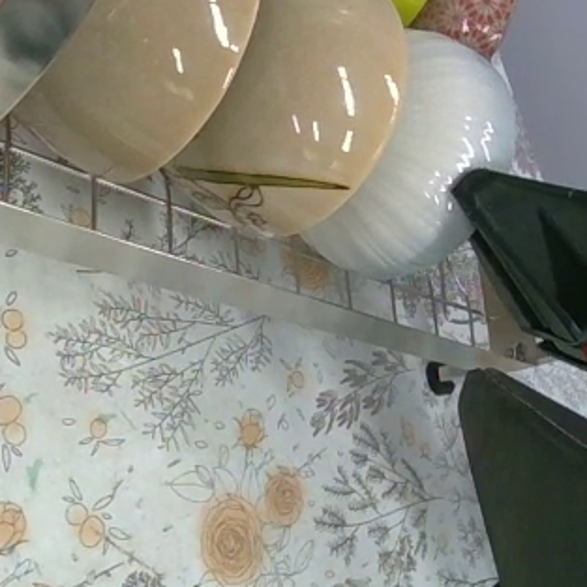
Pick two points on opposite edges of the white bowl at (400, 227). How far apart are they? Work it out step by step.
Real size ≈ 10.7 cm
Edges: (367, 274), (480, 56)
Size in the image = √((480 − 367)² + (274 − 56)²) = 246 px
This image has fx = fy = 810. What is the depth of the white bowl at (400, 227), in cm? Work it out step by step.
Depth = focal length × real size ÷ size in the image = 810 × 10.7 ÷ 246 = 35.2 cm
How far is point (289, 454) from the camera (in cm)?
41.6
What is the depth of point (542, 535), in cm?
11.1
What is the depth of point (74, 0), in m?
0.182
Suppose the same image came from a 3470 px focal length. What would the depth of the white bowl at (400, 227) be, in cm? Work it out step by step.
Depth = focal length × real size ÷ size in the image = 3470 × 10.7 ÷ 246 = 150.9 cm
